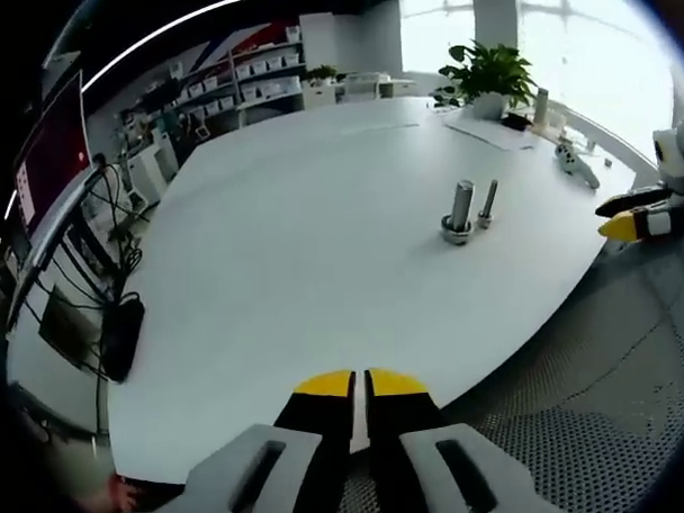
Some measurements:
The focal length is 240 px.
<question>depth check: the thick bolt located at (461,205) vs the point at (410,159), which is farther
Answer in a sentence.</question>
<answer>Between the thick bolt located at (461,205) and the point at (410,159), the more distant from the lens is the point at (410,159).</answer>
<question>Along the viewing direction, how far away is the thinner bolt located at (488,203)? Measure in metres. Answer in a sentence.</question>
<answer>The thinner bolt located at (488,203) sits 0.236 metres from the camera.</answer>
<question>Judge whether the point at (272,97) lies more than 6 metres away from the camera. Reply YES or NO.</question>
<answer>NO</answer>
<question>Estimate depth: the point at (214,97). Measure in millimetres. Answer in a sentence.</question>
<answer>The camera sees the point at (214,97) at a depth of 3368 millimetres.</answer>
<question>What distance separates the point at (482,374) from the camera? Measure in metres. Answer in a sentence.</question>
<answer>The estimated depth of the point at (482,374) from the camera is 0.141 metres.</answer>
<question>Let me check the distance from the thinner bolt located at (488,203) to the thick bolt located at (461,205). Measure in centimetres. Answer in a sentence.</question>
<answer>The 3D distance between the thinner bolt located at (488,203) and the thick bolt located at (461,205) comes to 6.0 centimetres.</answer>
